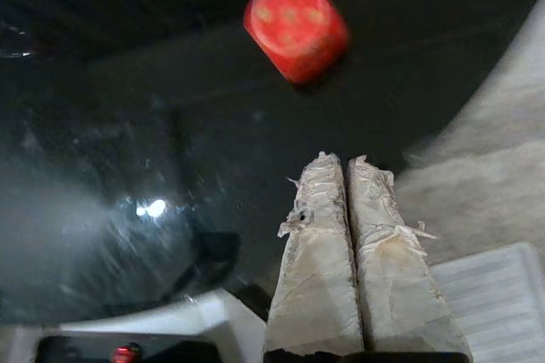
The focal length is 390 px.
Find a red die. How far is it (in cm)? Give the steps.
Location: (294, 20)
Opposite edges: (264, 52), (329, 0)
Apparent size = sqrt((329 - 264)**2 + (52 - 0)**2) = 83 px
Actual size ~ 5.3 cm
Depth = focal length * actual size / apparent size = 390 * 5.3 / 83 = 24.9 cm
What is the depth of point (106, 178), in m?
0.32
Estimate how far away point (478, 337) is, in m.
0.66
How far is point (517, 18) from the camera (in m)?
0.27
